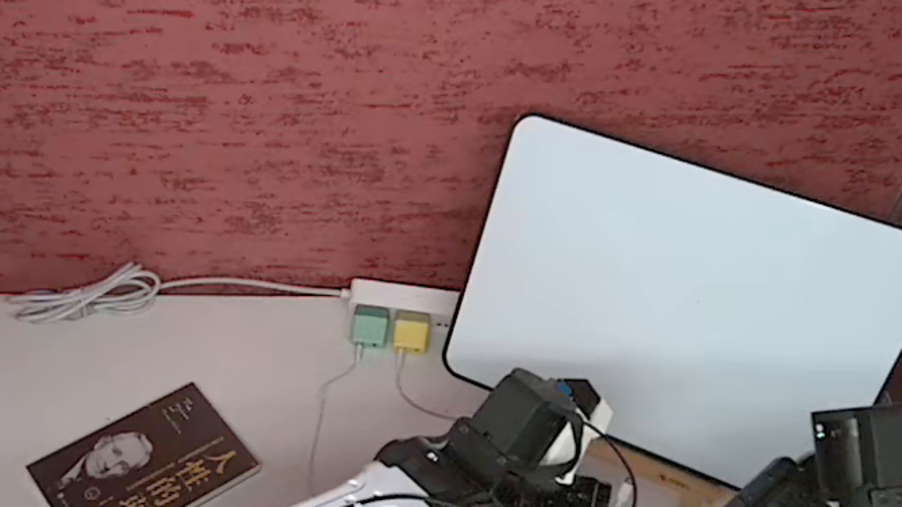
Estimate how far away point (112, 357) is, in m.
1.192
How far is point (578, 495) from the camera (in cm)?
79.2
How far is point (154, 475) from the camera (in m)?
1.052
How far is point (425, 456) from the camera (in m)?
0.697
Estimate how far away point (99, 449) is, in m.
1.073
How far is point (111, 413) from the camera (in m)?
1.107
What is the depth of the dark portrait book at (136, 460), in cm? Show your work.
True size ≈ 20.8 cm
Edges: (49, 503), (222, 417)
Apparent size = sqrt((222 - 49)^2 + (503 - 417)^2) = 193 px
Focal length ≈ 980 px
Depth = focal length * true size / apparent size = 980 * 20.8 / 193 = 105.6 cm
